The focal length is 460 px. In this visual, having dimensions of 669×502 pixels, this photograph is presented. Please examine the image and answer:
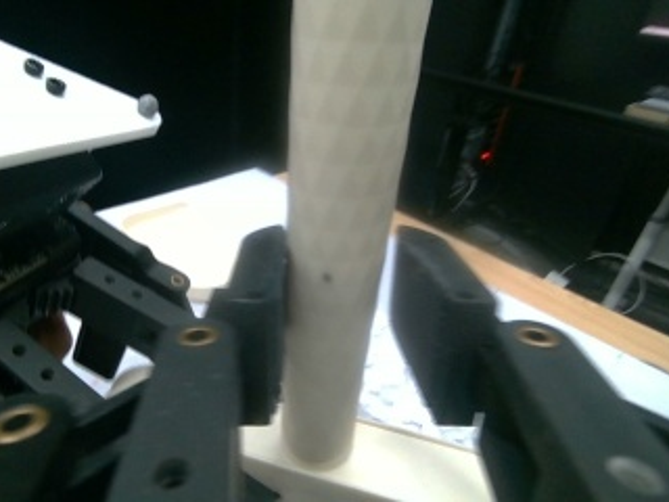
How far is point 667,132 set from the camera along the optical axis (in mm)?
934

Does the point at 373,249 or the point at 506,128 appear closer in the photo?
the point at 373,249

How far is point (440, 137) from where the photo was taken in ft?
5.441

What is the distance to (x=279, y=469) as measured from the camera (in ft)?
0.357

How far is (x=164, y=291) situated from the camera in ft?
0.522

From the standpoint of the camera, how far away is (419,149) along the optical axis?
1.709 metres

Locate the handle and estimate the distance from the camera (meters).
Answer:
(348, 210), 0.081 meters

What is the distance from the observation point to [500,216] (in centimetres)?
198.0

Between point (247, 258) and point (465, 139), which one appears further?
point (465, 139)

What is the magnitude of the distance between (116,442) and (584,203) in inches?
72.40

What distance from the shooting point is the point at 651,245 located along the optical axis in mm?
1495

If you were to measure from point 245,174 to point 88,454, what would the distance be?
2.064 ft

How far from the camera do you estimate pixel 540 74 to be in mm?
1629

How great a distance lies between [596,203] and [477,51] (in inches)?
26.31

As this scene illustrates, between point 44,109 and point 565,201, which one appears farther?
point 565,201

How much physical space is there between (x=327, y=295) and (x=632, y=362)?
16.81 inches

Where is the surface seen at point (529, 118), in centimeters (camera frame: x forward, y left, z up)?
(177.4, -73.9, 50.6)

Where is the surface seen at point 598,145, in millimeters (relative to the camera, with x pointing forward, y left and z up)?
(1562, -874, 351)
